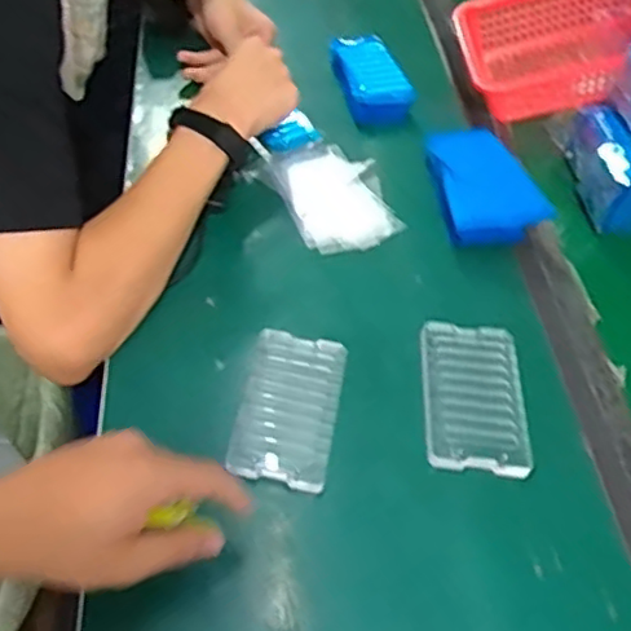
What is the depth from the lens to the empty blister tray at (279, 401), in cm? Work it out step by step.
Edge pixels: (321, 339), (291, 489)
Actual size across the line of sight ≈ 11.0 cm
Size in pixels = √((321 − 291)² + (489 − 339)²) = 153 px
Focal length ≈ 750 px
Depth = focal length × actual size / size in pixels = 750 × 11.0 / 153 = 53.9 cm
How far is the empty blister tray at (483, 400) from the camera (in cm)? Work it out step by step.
Edge pixels: (472, 327), (480, 470)
Actual size across the line of sight ≈ 10.5 cm
Size in pixels = √((480 − 472)² + (470 − 327)²) = 143 px
Depth = focal length × actual size / size in pixels = 750 × 10.5 / 143 = 55.1 cm
